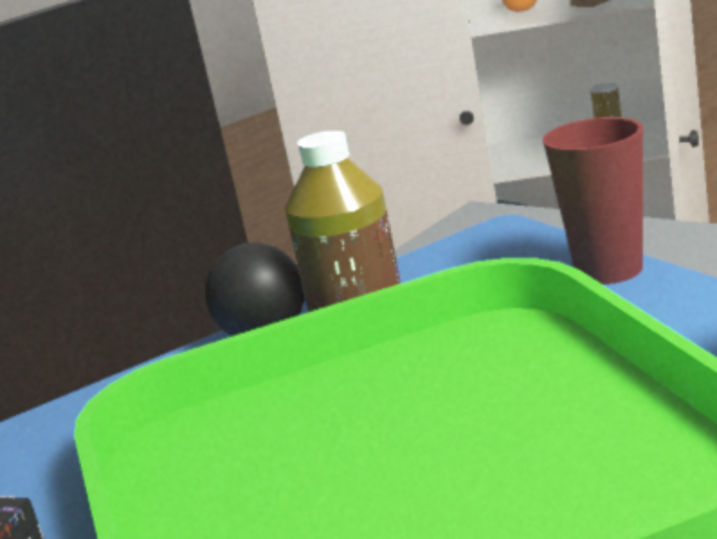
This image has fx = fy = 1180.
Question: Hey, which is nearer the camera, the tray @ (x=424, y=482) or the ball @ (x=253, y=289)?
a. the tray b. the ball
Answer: a.

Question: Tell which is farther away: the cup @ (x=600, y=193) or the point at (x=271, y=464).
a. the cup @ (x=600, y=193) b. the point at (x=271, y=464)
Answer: a.

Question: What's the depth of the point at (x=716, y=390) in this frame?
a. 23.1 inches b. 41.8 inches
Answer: a.

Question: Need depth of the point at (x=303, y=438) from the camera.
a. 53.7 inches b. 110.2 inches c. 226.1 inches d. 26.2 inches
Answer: d.

